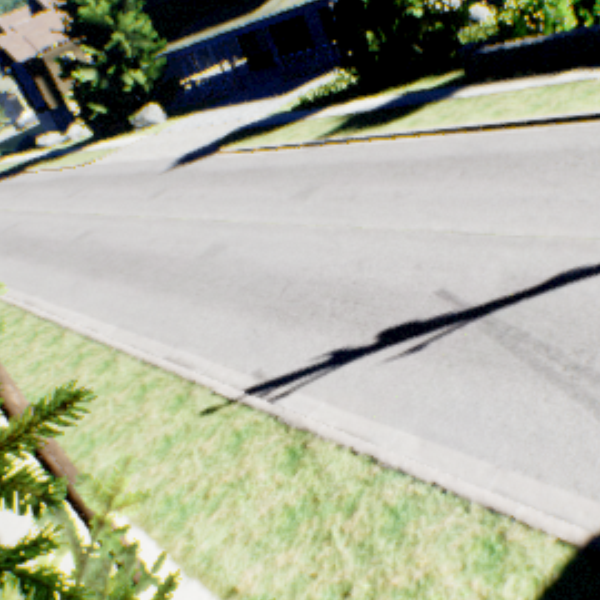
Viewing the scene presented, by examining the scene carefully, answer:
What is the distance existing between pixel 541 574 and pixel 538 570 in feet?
0.14

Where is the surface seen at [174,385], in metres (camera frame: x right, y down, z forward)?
(-1.74, 1.23, 10.10)

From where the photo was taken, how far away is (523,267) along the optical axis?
30.4ft

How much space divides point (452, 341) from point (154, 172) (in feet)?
66.6

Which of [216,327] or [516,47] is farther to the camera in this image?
[516,47]

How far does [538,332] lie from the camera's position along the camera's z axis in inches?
308

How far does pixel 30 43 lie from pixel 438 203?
5115 cm

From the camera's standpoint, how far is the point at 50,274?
19.3m

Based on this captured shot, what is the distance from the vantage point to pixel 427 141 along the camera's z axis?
1641cm

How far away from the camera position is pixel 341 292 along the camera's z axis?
10.9 m

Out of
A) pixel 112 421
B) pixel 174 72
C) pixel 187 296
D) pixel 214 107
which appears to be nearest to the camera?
pixel 112 421

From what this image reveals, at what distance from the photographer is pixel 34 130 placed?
81451 millimetres

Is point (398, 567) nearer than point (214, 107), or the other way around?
point (398, 567)

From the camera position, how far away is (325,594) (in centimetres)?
560

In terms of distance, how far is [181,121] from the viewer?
122 feet

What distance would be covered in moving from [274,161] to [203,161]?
16.1ft

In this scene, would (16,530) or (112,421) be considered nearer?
(16,530)

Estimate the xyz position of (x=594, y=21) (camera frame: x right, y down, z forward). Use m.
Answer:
(6.95, -6.51, 16.68)

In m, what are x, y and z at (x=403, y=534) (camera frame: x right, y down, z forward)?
(0.88, 1.98, 5.83)

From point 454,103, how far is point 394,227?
23.3ft

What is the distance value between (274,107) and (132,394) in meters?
21.0

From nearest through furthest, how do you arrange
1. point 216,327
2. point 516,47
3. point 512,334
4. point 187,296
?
point 512,334
point 216,327
point 187,296
point 516,47

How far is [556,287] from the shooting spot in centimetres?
850
